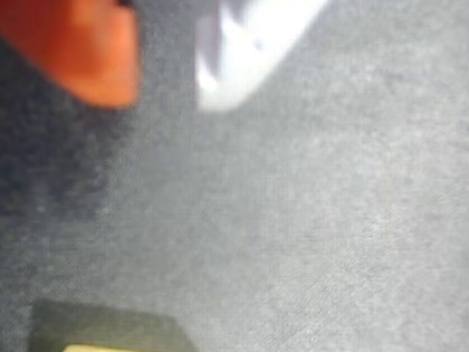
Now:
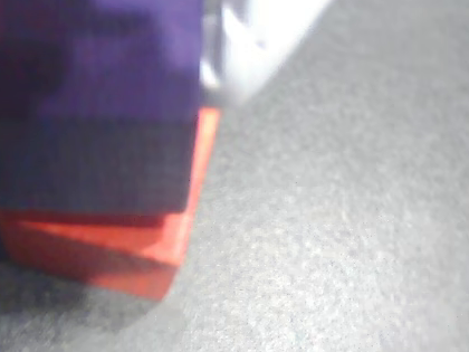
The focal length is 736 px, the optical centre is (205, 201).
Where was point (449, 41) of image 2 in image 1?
out of view
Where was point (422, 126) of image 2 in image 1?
out of view
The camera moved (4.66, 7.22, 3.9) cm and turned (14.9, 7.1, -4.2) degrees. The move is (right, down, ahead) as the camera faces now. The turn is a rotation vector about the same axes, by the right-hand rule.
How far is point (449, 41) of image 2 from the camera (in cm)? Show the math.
Match in image 1: out of view, so can't triangulate
Depth by eye ~ 13.1 cm
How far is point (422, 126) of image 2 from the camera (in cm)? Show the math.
Match in image 1: out of view, so can't triangulate
Depth by eye ~ 12.1 cm
